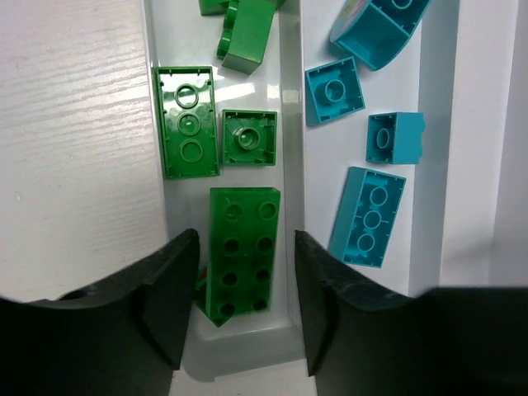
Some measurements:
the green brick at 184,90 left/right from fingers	Left: 3.8cm
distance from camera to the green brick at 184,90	18.8cm
